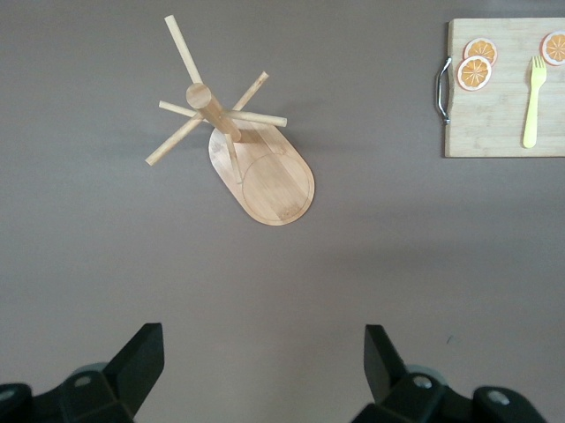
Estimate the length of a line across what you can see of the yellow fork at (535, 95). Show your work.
Physical size ≈ 15.5 cm
Edge pixels: (530, 147), (540, 57)
Apparent size = √((540 − 530)² + (147 − 57)²) = 91 px
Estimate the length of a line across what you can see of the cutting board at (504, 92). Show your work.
Physical size ≈ 23.7 cm
Edge pixels: (504, 18), (504, 156)
Apparent size = 156 − 18 = 138 px
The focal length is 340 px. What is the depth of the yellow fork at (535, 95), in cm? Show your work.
Distance from the camera = focal length × physical size / apparent size = 340 × 15.5 / 91 = 57.9 cm
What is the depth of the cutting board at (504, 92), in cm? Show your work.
Distance from the camera = focal length × physical size / apparent size = 340 × 23.7 / 138 = 58.4 cm
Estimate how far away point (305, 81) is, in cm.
60.7
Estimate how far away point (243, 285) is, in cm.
63.9
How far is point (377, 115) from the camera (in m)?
0.616
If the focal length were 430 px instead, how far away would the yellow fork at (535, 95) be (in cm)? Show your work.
Distance from the camera = focal length × physical size / apparent size = 430 × 15.5 / 91 = 73.2 cm
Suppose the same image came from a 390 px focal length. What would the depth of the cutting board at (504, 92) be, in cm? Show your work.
Distance from the camera = focal length × physical size / apparent size = 390 × 23.7 / 138 = 67.0 cm
